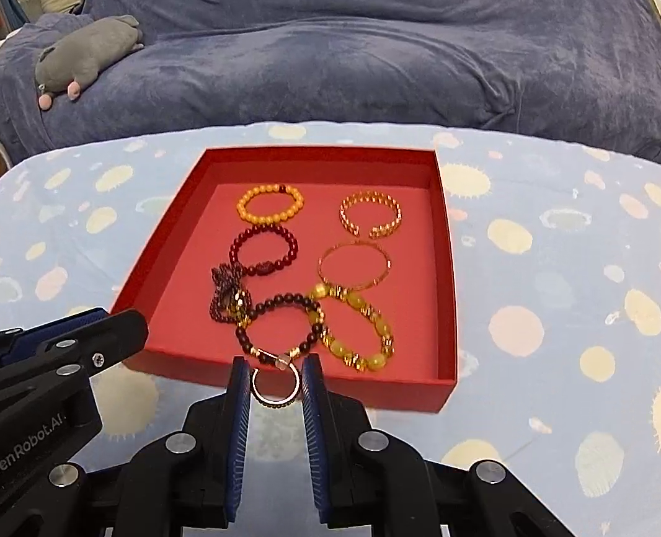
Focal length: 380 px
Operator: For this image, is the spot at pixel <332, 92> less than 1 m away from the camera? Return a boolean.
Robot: true
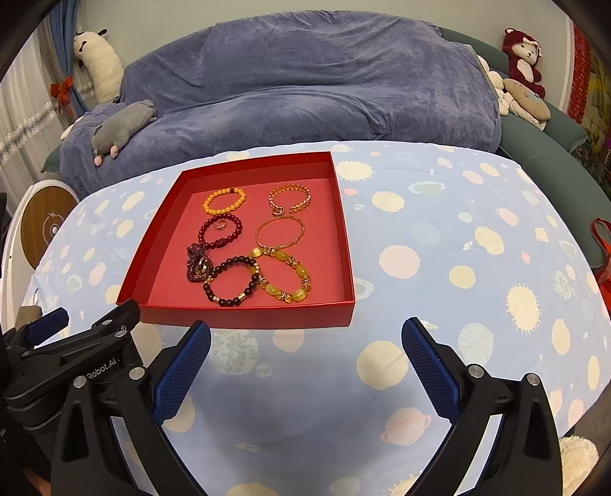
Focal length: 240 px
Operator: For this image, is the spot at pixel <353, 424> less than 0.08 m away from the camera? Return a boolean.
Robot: false
